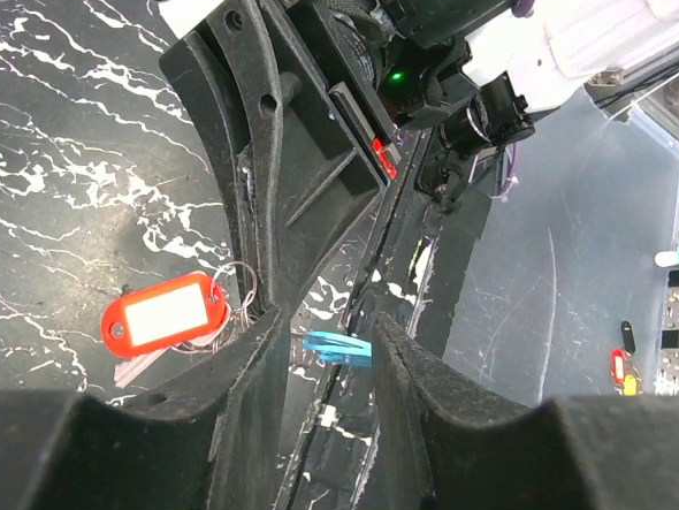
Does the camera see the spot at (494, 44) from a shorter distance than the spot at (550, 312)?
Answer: yes
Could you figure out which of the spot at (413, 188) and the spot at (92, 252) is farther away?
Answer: The spot at (413, 188) is the more distant one.
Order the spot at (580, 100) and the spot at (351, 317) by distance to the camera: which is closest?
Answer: the spot at (351, 317)
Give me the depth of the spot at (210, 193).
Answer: 45.2 cm from the camera.
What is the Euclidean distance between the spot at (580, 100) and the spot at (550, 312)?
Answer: 36.6 cm or so.
